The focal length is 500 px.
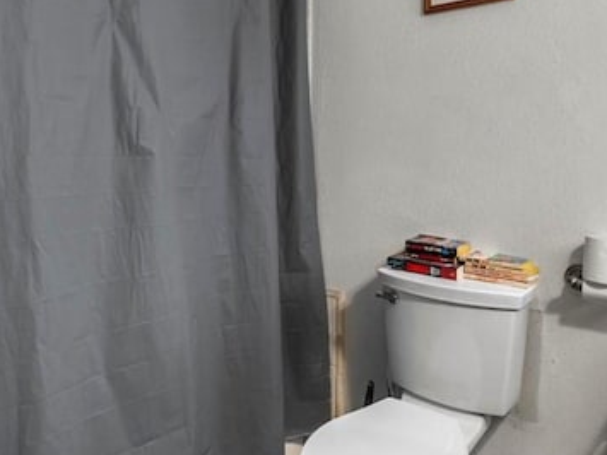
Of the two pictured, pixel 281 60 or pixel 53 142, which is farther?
pixel 281 60

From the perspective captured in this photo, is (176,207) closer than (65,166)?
No

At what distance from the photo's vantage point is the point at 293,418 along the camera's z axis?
70.2 inches

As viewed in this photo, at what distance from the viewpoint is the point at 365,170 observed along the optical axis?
68.1 inches

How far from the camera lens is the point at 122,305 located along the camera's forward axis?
124cm

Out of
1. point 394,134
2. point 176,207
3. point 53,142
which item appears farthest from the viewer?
point 394,134

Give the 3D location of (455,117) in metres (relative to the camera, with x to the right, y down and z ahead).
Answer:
(0.47, -0.34, 1.52)

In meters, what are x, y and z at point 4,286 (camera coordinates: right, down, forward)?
(-0.60, 0.11, 1.06)

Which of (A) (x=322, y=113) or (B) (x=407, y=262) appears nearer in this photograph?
(B) (x=407, y=262)

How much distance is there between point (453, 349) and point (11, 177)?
1.14 m

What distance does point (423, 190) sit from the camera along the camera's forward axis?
63.2 inches

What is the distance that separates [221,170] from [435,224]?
2.26 feet

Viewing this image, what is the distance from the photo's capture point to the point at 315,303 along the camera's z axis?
1.74 meters

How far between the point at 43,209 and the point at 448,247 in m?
1.02

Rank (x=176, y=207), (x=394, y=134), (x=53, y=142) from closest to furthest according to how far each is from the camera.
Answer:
(x=53, y=142)
(x=176, y=207)
(x=394, y=134)

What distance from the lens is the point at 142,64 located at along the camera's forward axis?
1227 millimetres

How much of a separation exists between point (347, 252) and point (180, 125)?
0.77 metres

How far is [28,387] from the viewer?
110 cm

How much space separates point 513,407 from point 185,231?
3.52 ft

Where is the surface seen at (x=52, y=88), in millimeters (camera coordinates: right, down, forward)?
(-542, -304, 1086)

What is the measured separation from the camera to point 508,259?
1425 mm

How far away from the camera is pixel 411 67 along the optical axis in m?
1.59

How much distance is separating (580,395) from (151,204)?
1248mm
